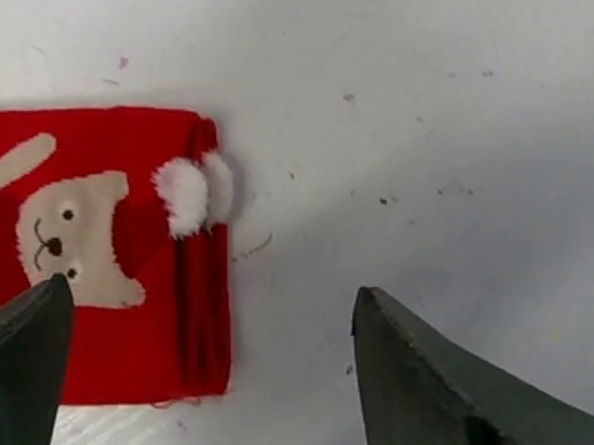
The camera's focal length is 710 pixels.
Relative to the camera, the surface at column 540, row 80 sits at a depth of 21 cm.
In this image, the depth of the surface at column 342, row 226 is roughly 20 cm.
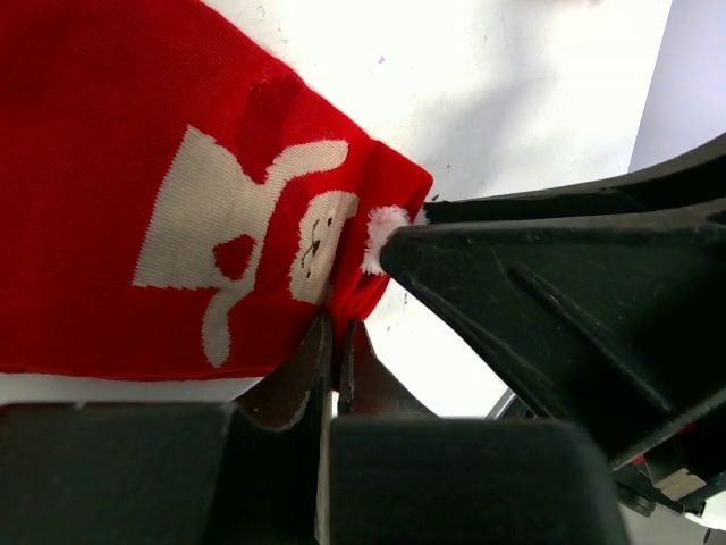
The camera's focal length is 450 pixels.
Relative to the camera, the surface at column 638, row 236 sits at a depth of 10 cm.
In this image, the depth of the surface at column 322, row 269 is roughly 14 cm.
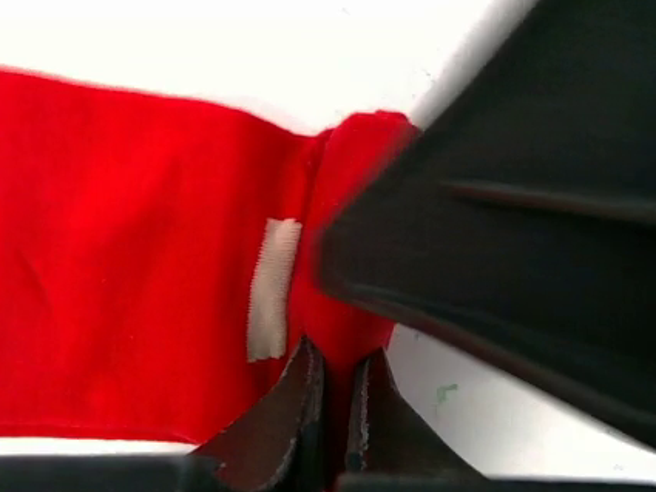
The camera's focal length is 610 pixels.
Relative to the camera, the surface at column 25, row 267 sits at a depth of 14 cm.
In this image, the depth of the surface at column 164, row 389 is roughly 14 cm.
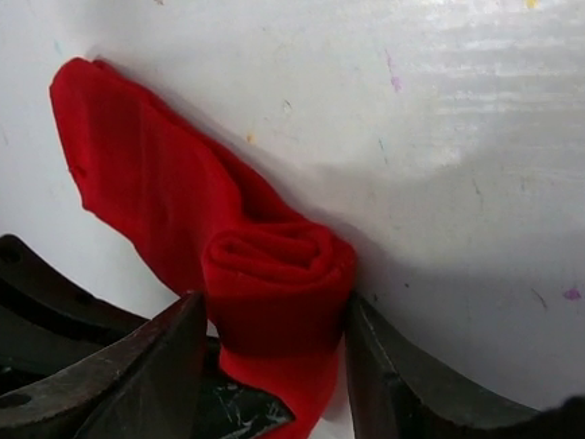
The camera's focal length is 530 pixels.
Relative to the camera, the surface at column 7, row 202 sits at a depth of 47 cm.
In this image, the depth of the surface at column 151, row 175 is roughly 20 cm.
